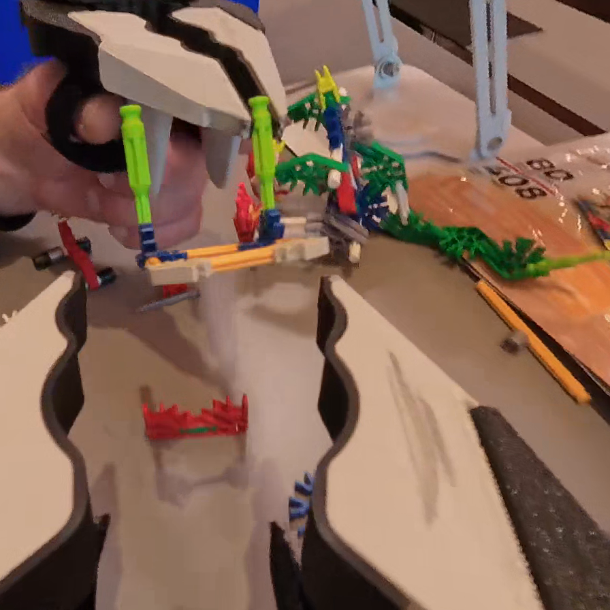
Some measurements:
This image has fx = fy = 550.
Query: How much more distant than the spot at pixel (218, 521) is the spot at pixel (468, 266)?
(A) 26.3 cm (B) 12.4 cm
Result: B
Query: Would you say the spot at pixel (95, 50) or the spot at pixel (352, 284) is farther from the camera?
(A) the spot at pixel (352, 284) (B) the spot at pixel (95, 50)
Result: A
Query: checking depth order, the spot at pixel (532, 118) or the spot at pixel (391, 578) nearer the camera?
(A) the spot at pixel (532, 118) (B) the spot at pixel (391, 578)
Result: B
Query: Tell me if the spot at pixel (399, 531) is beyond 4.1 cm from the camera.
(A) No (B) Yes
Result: B
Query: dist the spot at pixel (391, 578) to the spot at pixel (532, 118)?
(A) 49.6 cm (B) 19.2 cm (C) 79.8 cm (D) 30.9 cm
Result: A
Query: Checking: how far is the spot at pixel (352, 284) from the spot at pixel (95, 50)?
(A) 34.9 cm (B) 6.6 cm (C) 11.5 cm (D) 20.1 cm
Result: D
